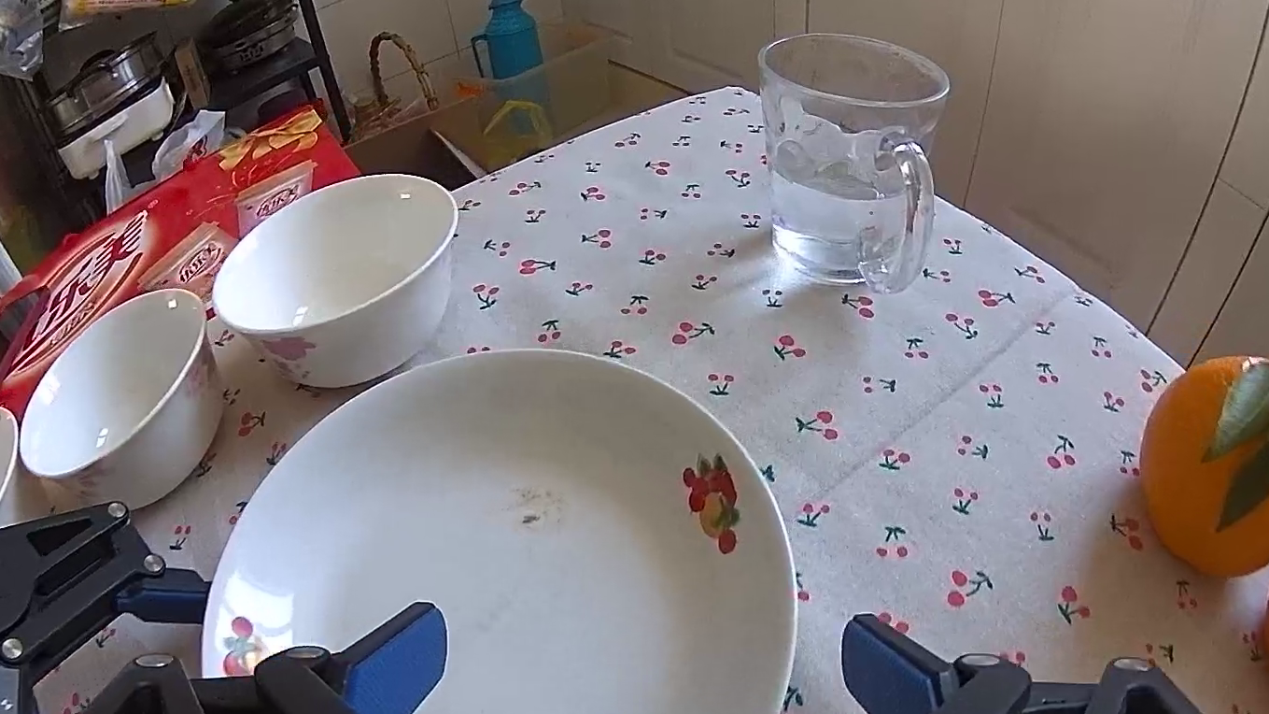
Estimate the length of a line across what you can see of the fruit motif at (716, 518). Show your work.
Physical size ≈ 3.0 cm
Edge pixels: (704, 457), (723, 553)
Apparent size = √((723 - 704)² + (553 - 457)²) = 98 px
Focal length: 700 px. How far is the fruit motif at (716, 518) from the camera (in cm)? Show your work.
Distance from the camera = focal length · physical size / apparent size = 700 · 3.0 / 98 = 21.4 cm
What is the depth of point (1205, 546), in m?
0.181
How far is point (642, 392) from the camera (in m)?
0.228
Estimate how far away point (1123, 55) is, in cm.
63.2
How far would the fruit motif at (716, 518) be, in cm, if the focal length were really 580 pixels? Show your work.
Distance from the camera = focal length · physical size / apparent size = 580 · 3.0 / 98 = 17.8 cm
